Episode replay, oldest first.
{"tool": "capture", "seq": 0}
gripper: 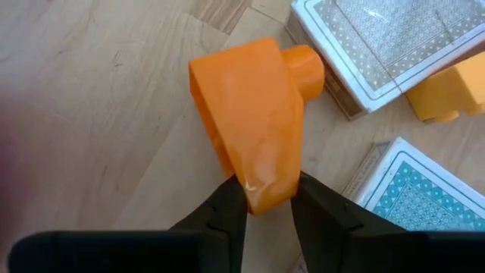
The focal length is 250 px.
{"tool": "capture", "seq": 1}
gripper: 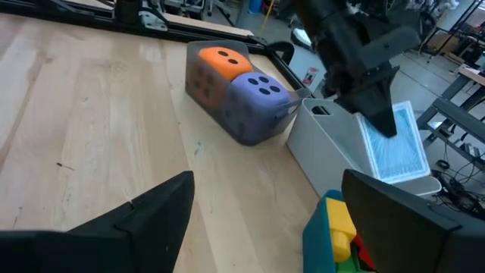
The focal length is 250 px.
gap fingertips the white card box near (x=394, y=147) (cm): 24.7
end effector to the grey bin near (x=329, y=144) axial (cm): 20.4
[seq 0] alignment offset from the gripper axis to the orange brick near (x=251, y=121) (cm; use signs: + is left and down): (0.8, -2.9)
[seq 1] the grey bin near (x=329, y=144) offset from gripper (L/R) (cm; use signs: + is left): -10.3
